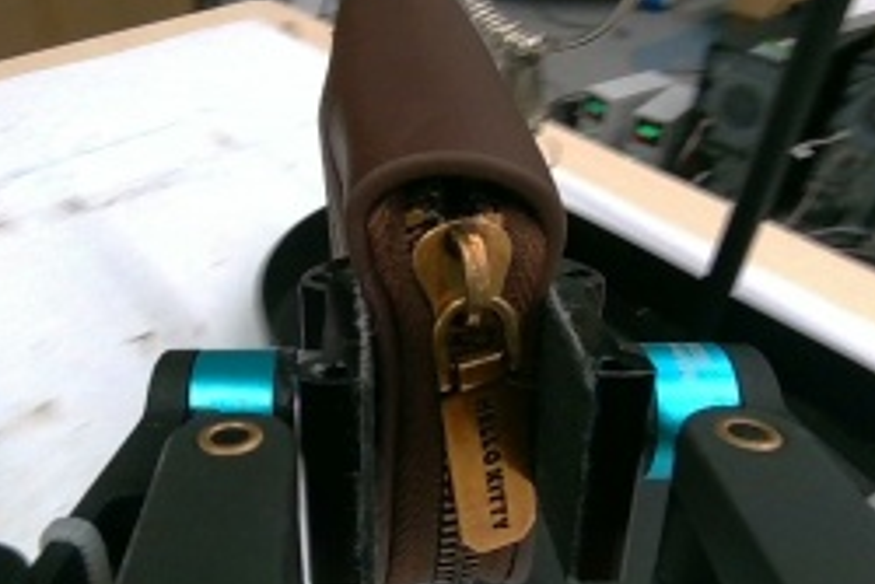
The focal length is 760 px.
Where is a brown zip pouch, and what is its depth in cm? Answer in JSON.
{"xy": [442, 201], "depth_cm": 9.7}
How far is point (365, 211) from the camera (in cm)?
9.5
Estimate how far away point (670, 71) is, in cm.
210.7
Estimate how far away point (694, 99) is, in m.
1.472
